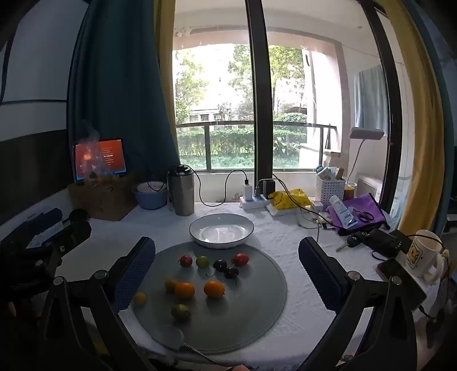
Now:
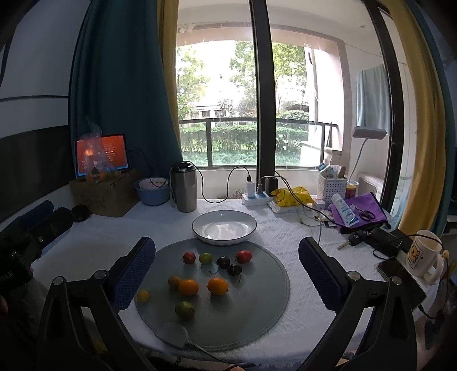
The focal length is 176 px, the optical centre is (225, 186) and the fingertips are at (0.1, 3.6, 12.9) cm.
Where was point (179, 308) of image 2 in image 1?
[175, 310]
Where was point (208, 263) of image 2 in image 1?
[205, 266]
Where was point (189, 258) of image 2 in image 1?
[186, 262]
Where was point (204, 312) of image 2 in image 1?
[200, 314]
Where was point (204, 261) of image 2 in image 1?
[201, 265]
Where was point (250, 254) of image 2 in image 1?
[247, 257]
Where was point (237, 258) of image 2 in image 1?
[234, 261]
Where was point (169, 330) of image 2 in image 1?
[165, 332]
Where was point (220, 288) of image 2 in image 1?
[216, 291]
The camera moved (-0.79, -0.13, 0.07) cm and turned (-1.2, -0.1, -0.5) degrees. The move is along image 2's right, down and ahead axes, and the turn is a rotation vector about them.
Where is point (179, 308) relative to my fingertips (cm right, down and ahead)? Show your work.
Match in image 1: (175, 310)
Lens distortion: too large to triangulate
Estimated depth ≈ 22.3 cm
Right of the camera ≈ -7.3 cm
Down from the camera ≈ 19.3 cm
Offset = (right, down, depth) − fingertips = (-7.3, 19.3, 22.3) − (0.1, 3.6, 12.9) = (-7.4, 15.7, 9.4) cm
Would the fingertips close on that exact spot? no
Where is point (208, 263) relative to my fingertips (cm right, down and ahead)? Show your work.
Match in image 1: (205, 266)
Lens distortion: small
With the camera's turn undone = (205, 266) rotated by (1.2, 0.1, 0.5) degrees = (205, 261)
Shift in x = 205 − 208 = -3 px, too small to triangulate
Estimated depth ≈ 35.6 cm
Right of the camera ≈ -3.7 cm
Down from the camera ≈ 16.8 cm
Offset = (right, down, depth) − fingertips = (-3.7, 16.8, 35.6) − (0.1, 3.6, 12.9) = (-3.8, 13.2, 22.7) cm
Would the fingertips close on that exact spot? no
